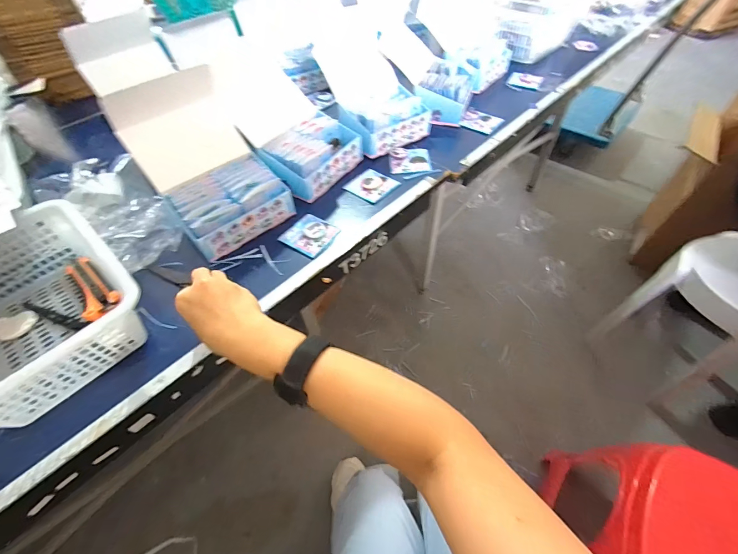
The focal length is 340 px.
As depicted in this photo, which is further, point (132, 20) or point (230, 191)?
point (132, 20)

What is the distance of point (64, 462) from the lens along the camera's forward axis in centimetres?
33.1

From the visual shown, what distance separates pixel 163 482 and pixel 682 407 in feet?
5.066

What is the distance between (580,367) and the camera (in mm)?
1158

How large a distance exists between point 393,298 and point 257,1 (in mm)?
1048

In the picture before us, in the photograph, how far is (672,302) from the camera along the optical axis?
1.154 metres

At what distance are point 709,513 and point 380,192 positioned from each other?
727 mm

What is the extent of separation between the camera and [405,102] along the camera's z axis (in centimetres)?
63.4

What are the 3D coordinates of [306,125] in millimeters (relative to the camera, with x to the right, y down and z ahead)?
(-107, -258, 575)

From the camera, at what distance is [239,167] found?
511mm

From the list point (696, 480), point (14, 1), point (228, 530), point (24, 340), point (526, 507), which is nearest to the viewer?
point (526, 507)

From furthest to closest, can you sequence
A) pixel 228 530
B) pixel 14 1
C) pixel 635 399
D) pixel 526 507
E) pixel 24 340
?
pixel 635 399, pixel 228 530, pixel 14 1, pixel 24 340, pixel 526 507

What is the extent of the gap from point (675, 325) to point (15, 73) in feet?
6.420

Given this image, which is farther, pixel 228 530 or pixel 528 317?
pixel 528 317

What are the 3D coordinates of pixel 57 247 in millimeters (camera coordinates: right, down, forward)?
(-437, -41, 475)

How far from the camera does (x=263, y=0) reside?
73.1 centimetres

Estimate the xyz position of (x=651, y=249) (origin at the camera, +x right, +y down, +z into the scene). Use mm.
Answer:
(1100, -107, 1319)

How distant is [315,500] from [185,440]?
0.434 m

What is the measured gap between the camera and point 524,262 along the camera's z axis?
1.374 m

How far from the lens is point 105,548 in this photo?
863 mm

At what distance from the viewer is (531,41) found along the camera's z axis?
820 mm

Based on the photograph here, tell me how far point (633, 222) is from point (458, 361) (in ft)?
3.644

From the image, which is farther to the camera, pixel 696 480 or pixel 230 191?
pixel 696 480
